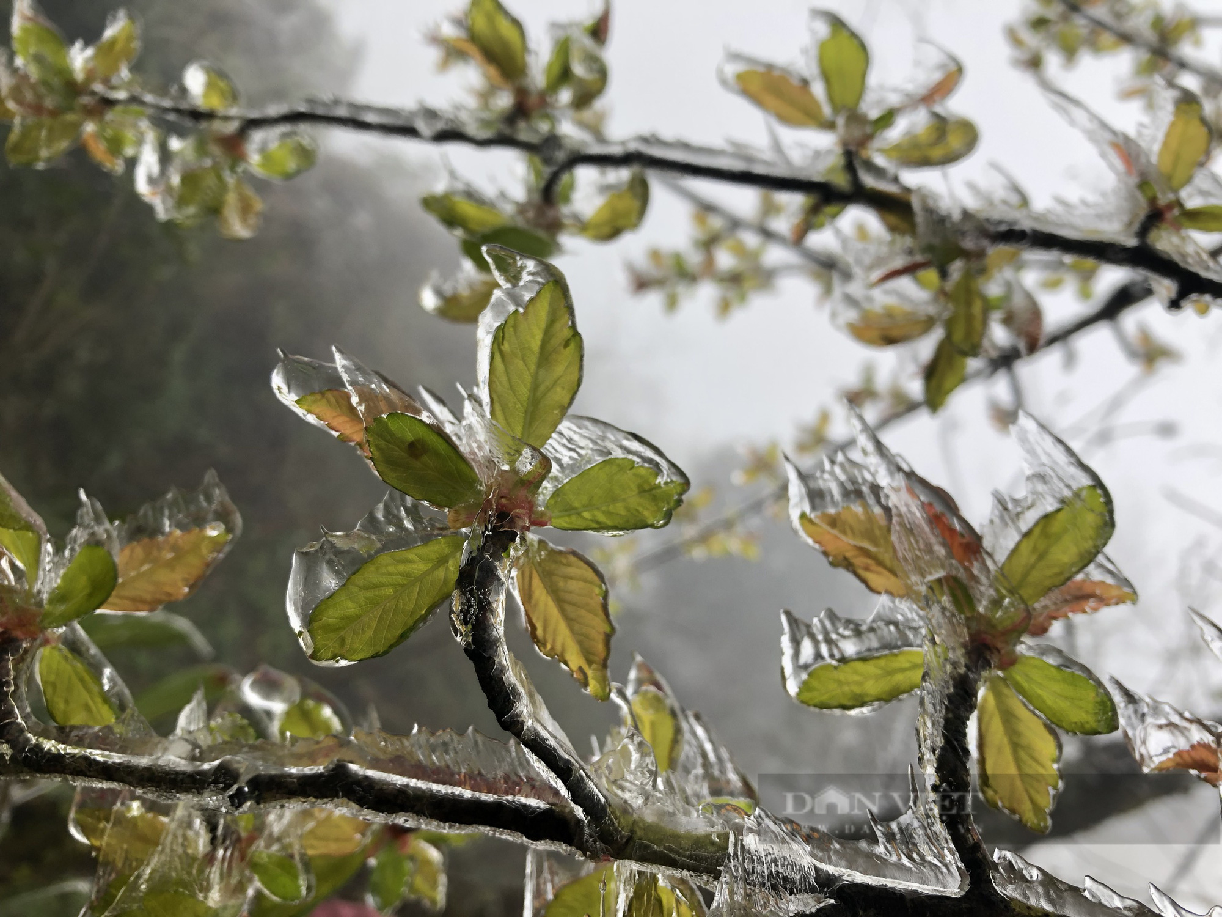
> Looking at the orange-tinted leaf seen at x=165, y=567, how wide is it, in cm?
1.5
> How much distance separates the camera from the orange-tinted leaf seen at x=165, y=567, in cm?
17.8
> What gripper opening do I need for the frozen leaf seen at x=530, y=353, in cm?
1.7
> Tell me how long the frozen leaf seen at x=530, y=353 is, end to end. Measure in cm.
3.0
